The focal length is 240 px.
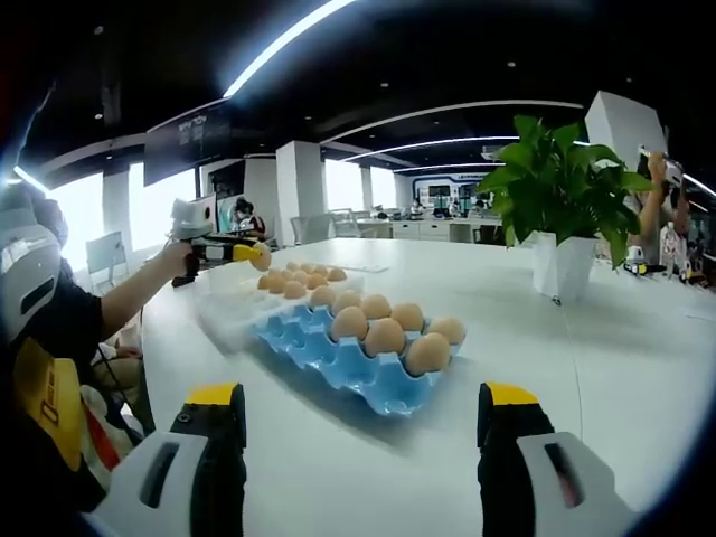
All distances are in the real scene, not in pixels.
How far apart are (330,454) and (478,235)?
377.3cm

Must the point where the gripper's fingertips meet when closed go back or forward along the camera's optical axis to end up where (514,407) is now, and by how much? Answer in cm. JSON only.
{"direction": "back", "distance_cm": 5.8}

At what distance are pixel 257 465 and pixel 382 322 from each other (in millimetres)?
176

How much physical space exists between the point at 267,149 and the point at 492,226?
4554 millimetres

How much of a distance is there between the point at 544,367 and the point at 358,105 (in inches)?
150.42

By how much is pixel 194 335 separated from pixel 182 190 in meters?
4.661

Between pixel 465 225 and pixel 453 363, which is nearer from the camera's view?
pixel 453 363

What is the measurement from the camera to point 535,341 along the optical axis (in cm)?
24.2

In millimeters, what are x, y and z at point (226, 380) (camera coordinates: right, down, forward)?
(-156, 121, 219)

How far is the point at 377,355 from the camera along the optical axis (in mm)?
207

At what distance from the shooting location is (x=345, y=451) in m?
0.141

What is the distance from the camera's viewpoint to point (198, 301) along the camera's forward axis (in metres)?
0.488

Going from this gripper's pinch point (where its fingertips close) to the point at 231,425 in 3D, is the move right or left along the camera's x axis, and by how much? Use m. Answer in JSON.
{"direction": "left", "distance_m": 0.060}

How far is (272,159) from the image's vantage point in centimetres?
463.7

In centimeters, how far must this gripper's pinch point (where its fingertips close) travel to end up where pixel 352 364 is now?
9.5

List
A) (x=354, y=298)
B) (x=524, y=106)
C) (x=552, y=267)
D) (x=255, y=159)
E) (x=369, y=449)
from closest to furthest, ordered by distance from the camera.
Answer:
(x=369, y=449) < (x=354, y=298) < (x=552, y=267) < (x=524, y=106) < (x=255, y=159)

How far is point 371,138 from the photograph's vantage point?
4459 mm

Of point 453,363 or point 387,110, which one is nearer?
point 453,363

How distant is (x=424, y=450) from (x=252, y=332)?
24.7 cm

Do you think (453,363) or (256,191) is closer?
(453,363)

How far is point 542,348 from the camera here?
0.224 metres

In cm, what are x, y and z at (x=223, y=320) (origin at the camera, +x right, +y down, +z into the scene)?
(-21.4, 6.9, 31.3)

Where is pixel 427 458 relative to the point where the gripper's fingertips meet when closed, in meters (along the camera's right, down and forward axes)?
(0.036, 0.076, 0.000)

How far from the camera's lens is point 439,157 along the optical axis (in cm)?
529.0

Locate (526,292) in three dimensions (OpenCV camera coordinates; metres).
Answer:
(0.339, 0.034, 0.400)

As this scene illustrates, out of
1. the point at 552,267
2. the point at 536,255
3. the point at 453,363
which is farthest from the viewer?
the point at 536,255

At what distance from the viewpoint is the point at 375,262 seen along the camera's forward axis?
0.751m
